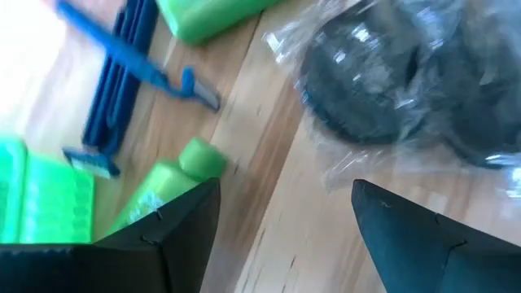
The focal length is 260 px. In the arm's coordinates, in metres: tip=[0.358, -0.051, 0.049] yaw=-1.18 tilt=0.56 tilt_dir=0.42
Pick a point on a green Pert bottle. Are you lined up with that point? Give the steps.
Green Pert bottle: pixel (198, 19)
Spot straight below the gripper: (282, 197)
Gap right in the image ≈ -0.045 m
Gap up in the image ≈ 0.094 m
Image right, in the arm's axes = (cos(yaw), sin(yaw)) = (cos(-1.18), sin(-1.18)) = (0.381, -0.925)
Image up, in the arm's axes = (-sin(yaw), cos(yaw)) = (0.925, 0.381)
Move = gap right * image right + gap up * image up = -0.045 * (0.381, -0.925) + 0.094 * (0.925, 0.381) = (0.070, 0.077) m
Target = tip + move = (0.358, -0.051) + (0.070, 0.077) = (0.428, 0.026) m
Distance to move = sqrt(0.070^2 + 0.077^2) = 0.104 m
Lined up (within 0.02 m)? 0.104 >= 0.02, so no
